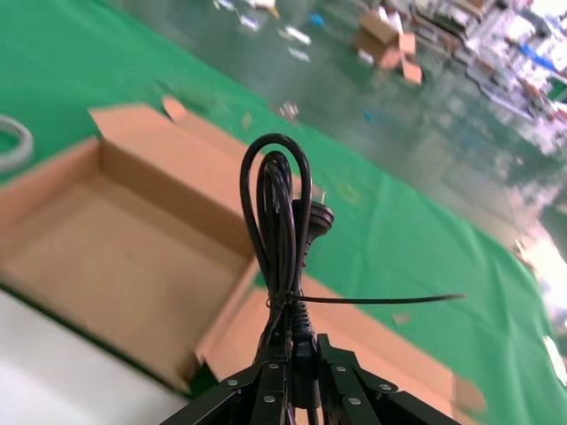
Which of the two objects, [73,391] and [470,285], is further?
[470,285]

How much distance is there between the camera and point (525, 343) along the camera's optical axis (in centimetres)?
56.0

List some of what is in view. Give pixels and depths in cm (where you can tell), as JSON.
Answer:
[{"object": "empty box", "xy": [115, 247], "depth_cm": 37.9}, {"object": "cord", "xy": [275, 222]}]

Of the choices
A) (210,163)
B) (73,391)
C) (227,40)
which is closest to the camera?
(73,391)

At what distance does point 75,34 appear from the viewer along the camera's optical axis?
24.77 inches

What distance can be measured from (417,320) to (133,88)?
1.940ft

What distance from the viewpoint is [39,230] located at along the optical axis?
0.357 metres

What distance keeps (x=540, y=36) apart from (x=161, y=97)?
6.810 meters

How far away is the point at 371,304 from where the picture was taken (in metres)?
0.481

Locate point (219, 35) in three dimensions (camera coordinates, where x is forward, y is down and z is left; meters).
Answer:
(2.874, -1.492, 0.551)

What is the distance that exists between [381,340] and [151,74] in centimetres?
59.6

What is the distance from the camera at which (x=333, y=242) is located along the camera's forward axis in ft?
1.764

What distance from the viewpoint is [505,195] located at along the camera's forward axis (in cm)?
344.7

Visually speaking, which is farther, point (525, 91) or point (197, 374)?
point (525, 91)

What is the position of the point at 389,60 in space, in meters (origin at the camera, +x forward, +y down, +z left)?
(3.886, -1.737, -1.170)

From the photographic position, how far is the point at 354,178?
0.693m

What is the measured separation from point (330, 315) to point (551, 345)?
0.431 meters

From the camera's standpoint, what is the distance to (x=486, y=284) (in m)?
0.630
